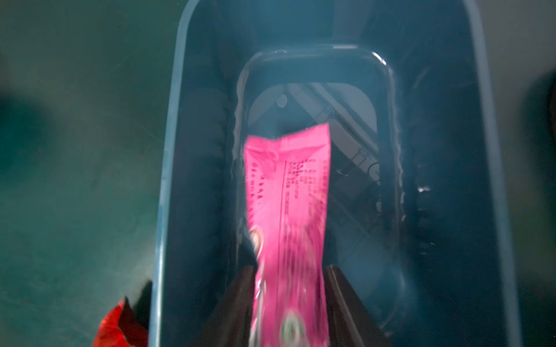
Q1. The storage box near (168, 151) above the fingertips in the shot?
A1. Yes

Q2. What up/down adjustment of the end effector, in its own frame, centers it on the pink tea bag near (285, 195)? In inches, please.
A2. Up by 0.8 in

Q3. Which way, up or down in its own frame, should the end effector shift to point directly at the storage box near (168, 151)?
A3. Up

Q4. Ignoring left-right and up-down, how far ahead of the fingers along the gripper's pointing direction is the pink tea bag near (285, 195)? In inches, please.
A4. 1.6 in

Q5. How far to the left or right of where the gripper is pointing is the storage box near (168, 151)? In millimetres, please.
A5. Left by 62 mm

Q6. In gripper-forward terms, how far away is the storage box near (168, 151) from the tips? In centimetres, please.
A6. 3.2 cm

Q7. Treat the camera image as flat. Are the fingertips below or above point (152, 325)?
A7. Above

